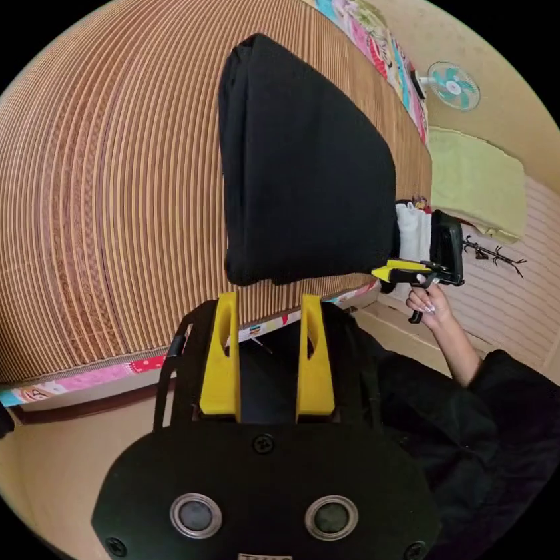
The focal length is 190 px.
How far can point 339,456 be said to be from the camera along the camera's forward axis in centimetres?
3.8

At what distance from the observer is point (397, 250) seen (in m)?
0.500

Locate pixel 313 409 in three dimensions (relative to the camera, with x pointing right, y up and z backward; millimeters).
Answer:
(13, -47, -58)

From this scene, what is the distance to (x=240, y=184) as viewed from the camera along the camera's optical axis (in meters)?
0.195

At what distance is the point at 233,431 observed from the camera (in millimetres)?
44

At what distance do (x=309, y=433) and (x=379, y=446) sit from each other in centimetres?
2.4

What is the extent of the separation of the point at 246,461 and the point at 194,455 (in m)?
0.016

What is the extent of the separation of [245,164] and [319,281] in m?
0.242

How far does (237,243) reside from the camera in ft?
0.709

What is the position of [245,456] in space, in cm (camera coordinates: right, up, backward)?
(-0.9, -4.9, -3.8)

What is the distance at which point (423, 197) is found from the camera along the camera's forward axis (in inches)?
27.55

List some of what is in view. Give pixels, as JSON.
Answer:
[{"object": "ribbed bamboo mat", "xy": [96, 192]}, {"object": "black pants", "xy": [303, 165]}]

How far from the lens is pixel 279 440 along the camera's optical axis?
0.043 m

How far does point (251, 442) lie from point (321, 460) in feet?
0.070

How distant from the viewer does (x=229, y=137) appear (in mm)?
171
